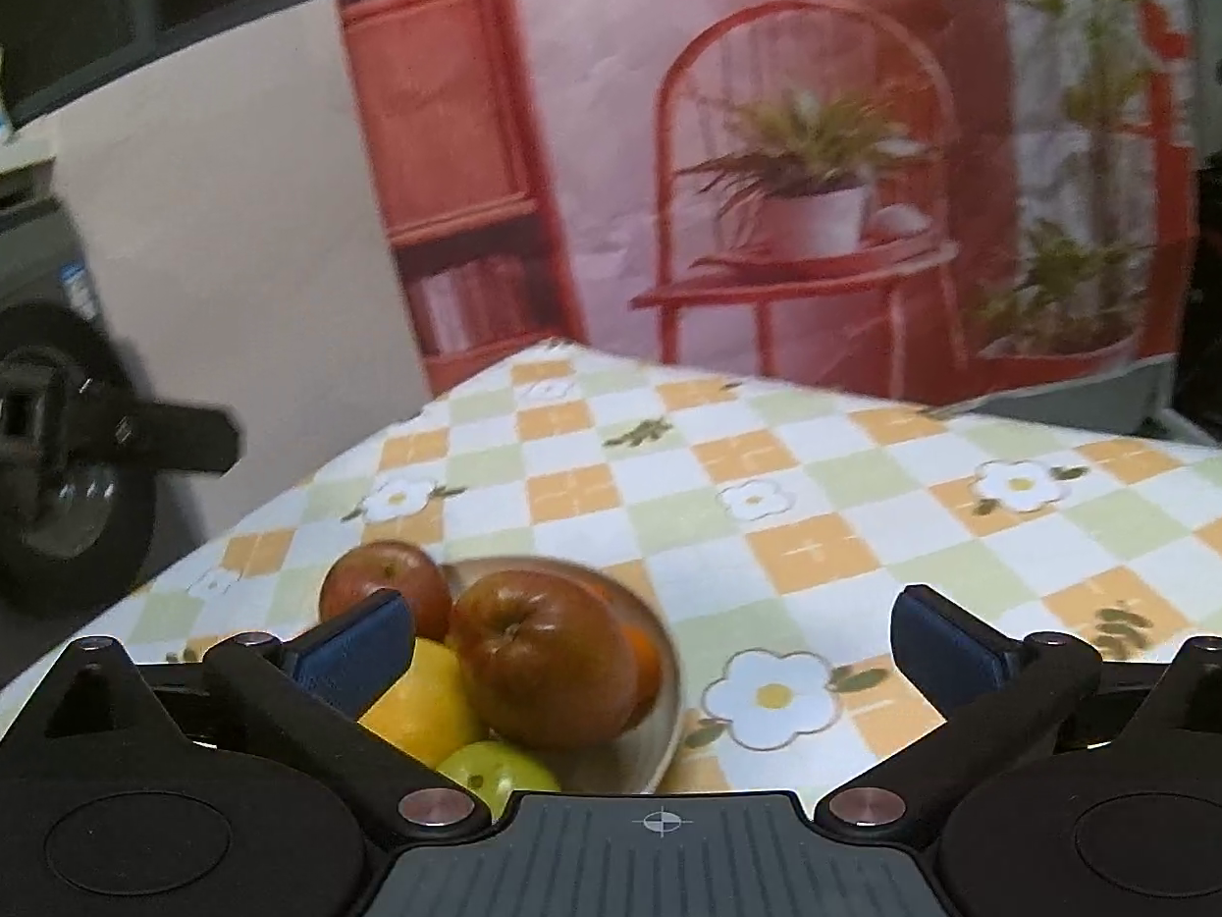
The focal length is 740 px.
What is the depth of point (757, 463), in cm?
45.4
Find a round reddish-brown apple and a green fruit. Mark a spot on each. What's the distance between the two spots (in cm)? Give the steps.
Round reddish-brown apple: at (548, 662), depth ≈ 21.8 cm
Green fruit: at (488, 768), depth ≈ 21.5 cm
Difference across the image ≈ 4.3 cm
Depth difference = 21.8 - 21.5 = 0.3 cm
Distance = √(difference across the image² + depth difference²) = √(4.3² + 0.3²) = 4.3 cm
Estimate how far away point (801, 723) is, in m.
0.268
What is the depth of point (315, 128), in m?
1.013
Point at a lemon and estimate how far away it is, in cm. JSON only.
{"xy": [422, 715], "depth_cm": 23.4}
